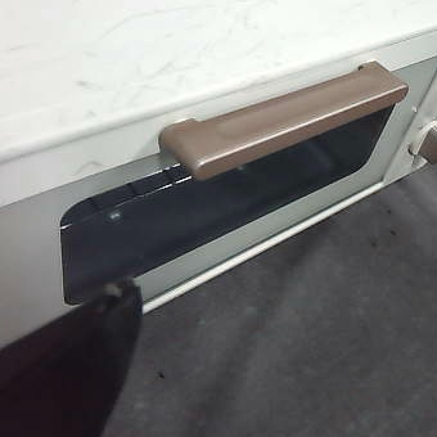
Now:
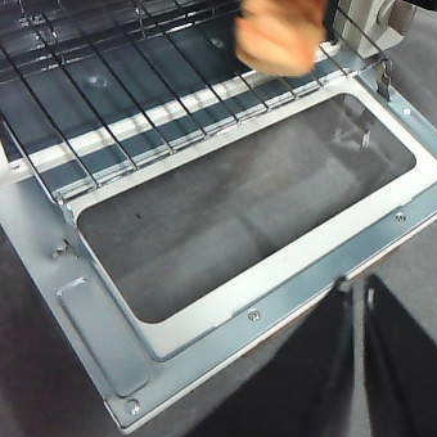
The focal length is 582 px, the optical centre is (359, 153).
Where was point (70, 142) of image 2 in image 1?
hidden
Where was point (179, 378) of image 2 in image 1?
out of view
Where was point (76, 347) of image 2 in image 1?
out of view
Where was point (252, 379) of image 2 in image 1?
on the gripper
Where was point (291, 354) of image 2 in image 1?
on the gripper
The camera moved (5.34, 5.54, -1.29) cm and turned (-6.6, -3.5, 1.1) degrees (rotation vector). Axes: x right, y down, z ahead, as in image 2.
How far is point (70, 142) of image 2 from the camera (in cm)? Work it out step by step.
In image 1: hidden, so can't triangulate
Depth by eye ≈ 36.1 cm
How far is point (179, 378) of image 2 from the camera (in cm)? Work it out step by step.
In image 1: out of view, so can't triangulate
Depth by eye ≈ 30.5 cm
